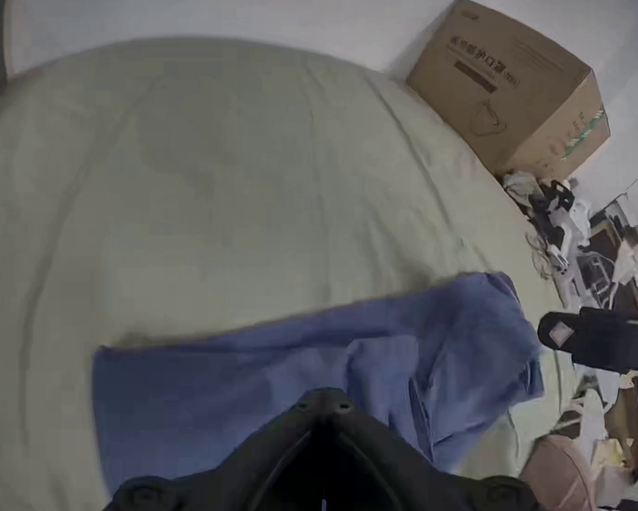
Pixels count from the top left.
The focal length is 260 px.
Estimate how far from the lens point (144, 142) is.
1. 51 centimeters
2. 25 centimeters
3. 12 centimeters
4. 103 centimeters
2. 25 centimeters

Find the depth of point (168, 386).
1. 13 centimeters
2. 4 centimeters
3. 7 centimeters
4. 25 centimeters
1. 13 centimeters

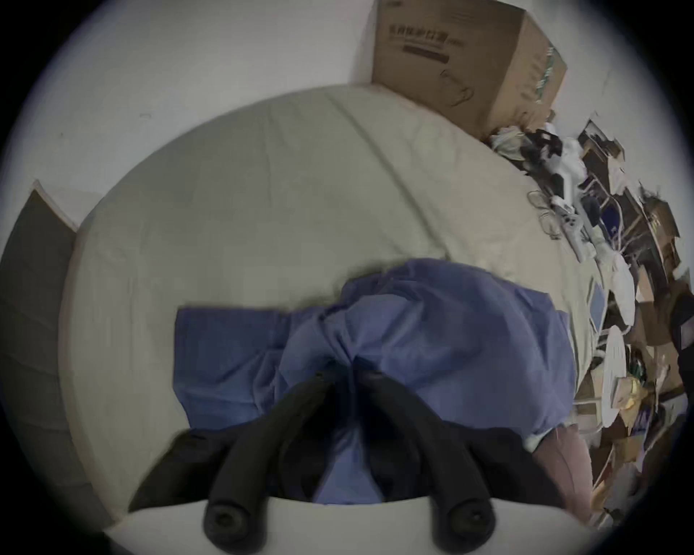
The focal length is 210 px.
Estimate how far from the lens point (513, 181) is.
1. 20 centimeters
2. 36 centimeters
2. 36 centimeters

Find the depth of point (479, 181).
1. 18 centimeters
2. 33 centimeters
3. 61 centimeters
2. 33 centimeters

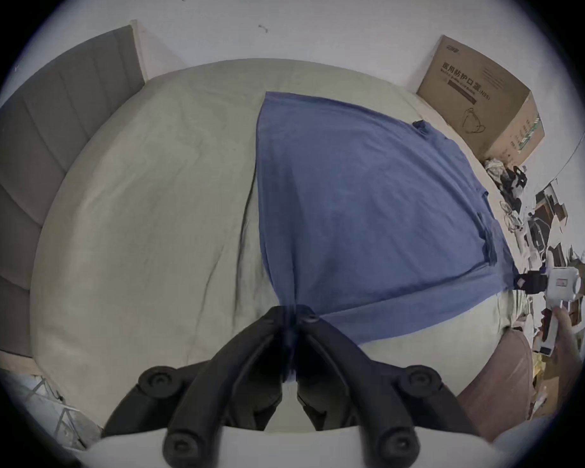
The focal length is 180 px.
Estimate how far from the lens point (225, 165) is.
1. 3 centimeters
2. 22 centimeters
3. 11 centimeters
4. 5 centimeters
2. 22 centimeters

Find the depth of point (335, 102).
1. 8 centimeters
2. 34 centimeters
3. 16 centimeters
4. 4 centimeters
2. 34 centimeters

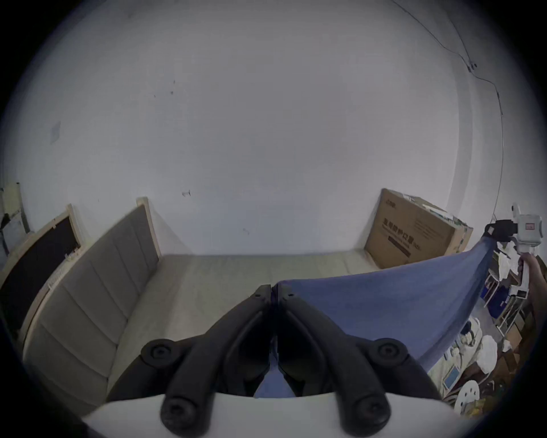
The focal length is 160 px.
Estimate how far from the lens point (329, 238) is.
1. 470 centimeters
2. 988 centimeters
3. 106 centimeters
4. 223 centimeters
3. 106 centimeters

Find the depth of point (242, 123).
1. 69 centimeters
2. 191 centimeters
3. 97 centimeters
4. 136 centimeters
1. 69 centimeters

